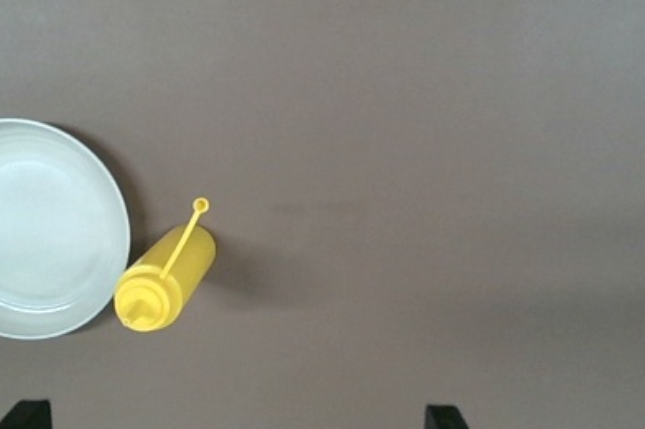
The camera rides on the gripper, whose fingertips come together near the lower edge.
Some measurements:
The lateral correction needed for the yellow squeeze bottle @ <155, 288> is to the left.
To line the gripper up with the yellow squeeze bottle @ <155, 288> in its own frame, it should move 7.3 centimetres left and 3.6 centimetres down.
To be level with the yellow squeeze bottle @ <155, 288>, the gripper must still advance 25.7 centimetres.
